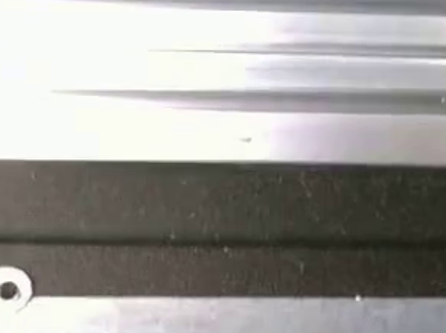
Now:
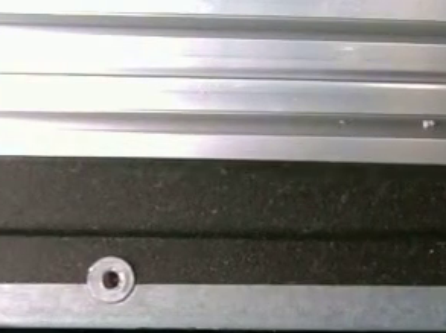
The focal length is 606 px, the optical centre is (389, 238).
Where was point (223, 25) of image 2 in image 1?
out of view
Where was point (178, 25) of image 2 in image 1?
out of view
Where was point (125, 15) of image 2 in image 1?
out of view
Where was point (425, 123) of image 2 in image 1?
out of view
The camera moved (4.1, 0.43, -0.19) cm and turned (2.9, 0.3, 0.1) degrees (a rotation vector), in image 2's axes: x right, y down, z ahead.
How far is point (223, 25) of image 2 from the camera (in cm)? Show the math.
In image 1: out of view, so can't triangulate
Depth ≈ 24.7 cm
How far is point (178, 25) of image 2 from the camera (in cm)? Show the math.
In image 1: out of view, so can't triangulate
Depth ≈ 24.6 cm
